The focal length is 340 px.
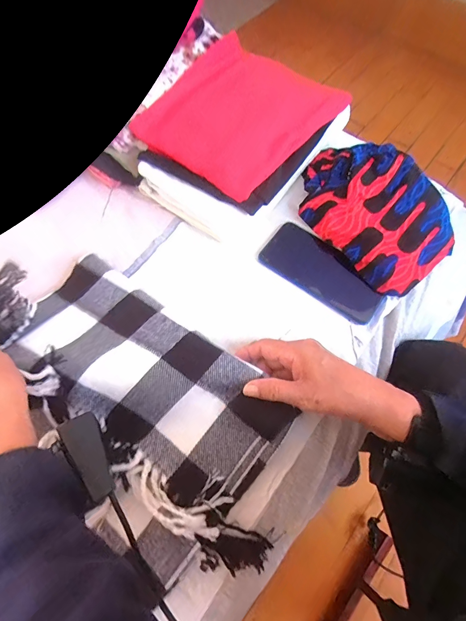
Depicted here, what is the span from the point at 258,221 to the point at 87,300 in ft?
0.831

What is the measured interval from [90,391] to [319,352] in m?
0.236

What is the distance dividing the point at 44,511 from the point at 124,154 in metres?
0.444

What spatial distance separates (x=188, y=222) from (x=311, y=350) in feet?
0.849

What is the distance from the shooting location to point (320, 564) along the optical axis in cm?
73.3

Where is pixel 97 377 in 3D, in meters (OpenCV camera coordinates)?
(-0.137, 0.067, 0.346)

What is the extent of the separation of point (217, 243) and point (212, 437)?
255 millimetres

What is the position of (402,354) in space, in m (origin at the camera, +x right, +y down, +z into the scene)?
(0.236, 0.062, 0.478)

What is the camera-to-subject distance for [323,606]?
70.4 cm

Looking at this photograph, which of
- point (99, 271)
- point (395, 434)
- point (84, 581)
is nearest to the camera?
point (84, 581)

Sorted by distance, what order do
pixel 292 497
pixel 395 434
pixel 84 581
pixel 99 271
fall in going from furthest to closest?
pixel 99 271, pixel 292 497, pixel 395 434, pixel 84 581

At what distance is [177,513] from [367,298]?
323 millimetres

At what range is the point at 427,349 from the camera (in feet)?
1.476

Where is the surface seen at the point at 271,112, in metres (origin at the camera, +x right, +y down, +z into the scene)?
(0.051, -0.260, 0.450)

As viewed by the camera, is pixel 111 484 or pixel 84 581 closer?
pixel 84 581

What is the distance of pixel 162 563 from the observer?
0.308m

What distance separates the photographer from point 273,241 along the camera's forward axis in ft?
1.544

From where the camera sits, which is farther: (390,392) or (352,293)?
(352,293)

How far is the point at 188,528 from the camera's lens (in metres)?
0.306

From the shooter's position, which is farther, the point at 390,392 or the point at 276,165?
the point at 276,165

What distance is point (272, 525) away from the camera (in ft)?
1.197

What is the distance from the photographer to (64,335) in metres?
0.370

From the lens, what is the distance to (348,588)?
69.7cm
